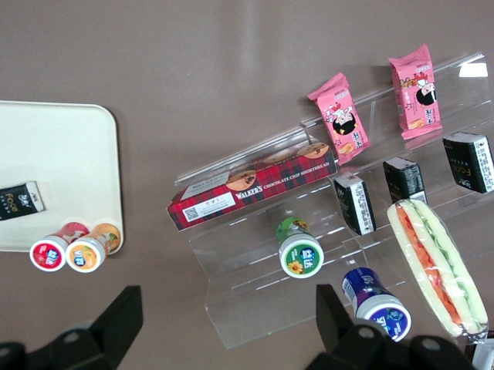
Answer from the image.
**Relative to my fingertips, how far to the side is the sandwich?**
right by 221 mm

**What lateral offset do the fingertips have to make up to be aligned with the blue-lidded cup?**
right by 144 mm

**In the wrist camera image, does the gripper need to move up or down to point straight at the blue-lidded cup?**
down

